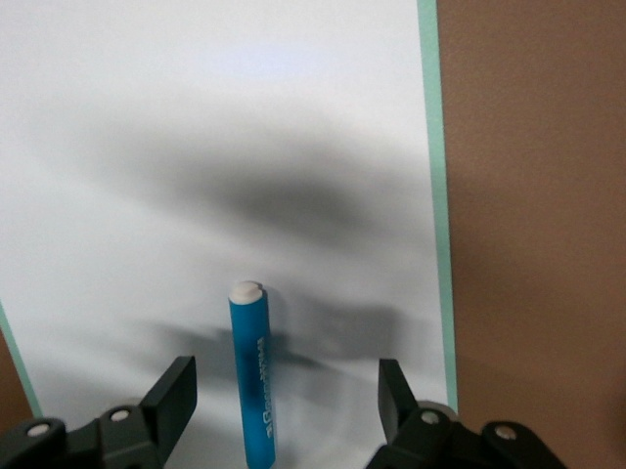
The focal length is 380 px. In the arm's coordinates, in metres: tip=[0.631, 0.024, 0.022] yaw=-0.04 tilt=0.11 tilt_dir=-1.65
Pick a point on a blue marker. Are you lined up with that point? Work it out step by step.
Blue marker: pixel (253, 381)
Going straight down, the gripper lands at: (293, 344)
Error right in the image ≈ -0.019 m
Error up in the image ≈ -0.012 m
Image right, in the arm's axes = (cos(yaw), sin(yaw)) = (cos(-0.04), sin(-0.04)) = (0.999, -0.040)
Image up, in the arm's axes = (-sin(yaw), cos(yaw)) = (0.040, 0.999)
Move = error right * image right + error up * image up = -0.019 * (0.999, -0.040) + (-0.012) * (0.040, 0.999) = (-0.019, -0.011) m
New position = tip + move = (0.631, 0.024) + (-0.019, -0.011) = (0.612, 0.013) m
Distance to move = sqrt((-0.019)^2 + (-0.011)^2) = 0.022 m
Lined up (within 0.02 m)? 0.022 >= 0.02, so no
